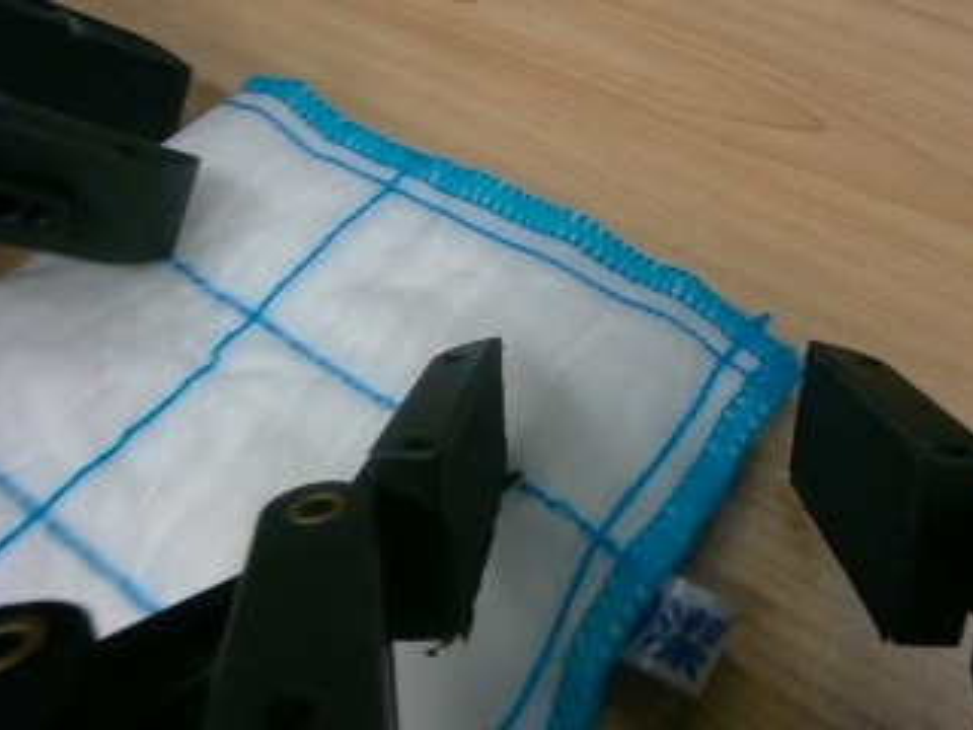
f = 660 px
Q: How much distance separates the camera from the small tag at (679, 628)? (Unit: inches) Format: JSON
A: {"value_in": 4.0}
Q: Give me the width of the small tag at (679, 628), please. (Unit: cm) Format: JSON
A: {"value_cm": 1.2}
